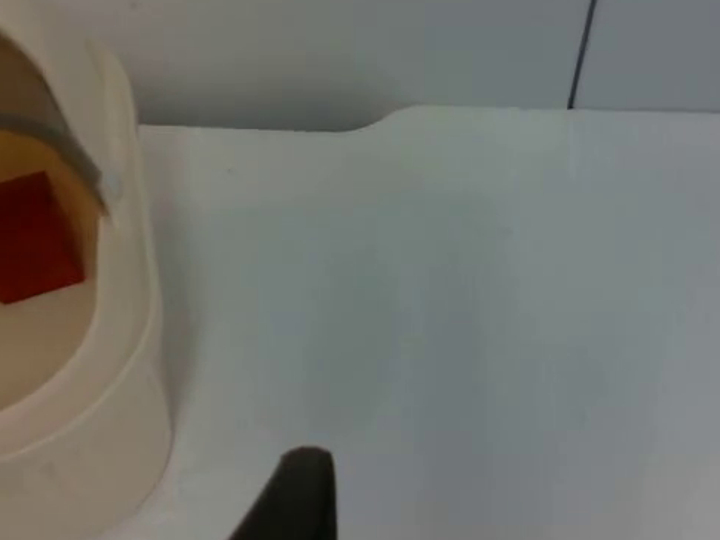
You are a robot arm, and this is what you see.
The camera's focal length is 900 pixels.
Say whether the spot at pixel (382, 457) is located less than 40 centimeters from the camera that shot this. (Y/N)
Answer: N.
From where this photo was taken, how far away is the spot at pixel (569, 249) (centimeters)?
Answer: 55.6 centimeters or so.
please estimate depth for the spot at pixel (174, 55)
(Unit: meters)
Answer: Its depth is about 0.616 meters.
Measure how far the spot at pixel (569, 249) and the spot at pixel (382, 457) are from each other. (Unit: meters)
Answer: My estimate is 0.181 meters.
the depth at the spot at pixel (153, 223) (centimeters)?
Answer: Close to 57.6 centimeters.
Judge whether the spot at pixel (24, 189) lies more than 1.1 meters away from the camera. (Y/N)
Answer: N.
